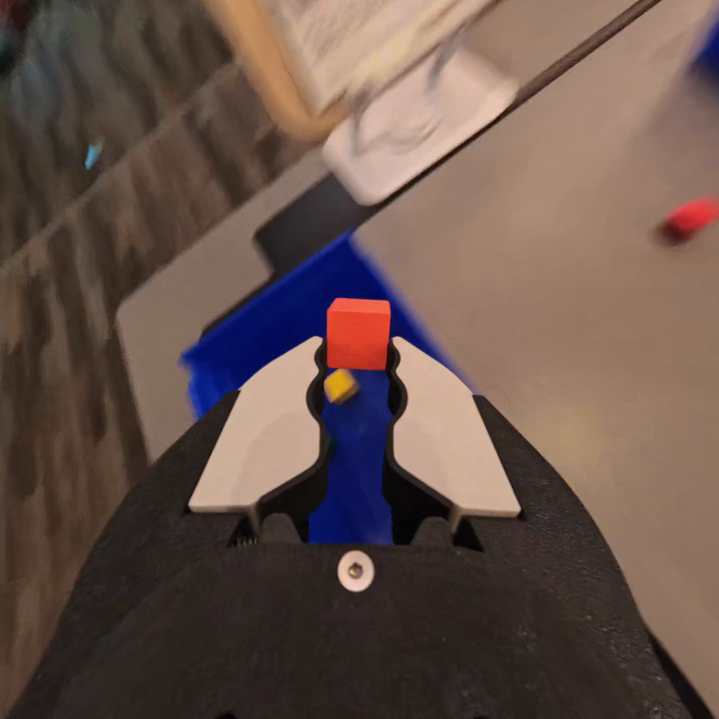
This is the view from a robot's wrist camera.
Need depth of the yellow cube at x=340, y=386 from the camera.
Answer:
approximately 0.326 m
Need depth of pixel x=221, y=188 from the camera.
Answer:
approximately 1.693 m
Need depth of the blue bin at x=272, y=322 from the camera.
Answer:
approximately 0.329 m
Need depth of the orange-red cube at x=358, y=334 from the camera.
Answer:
approximately 0.122 m
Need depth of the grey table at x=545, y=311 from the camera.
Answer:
approximately 0.312 m
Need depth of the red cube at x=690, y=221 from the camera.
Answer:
approximately 0.273 m
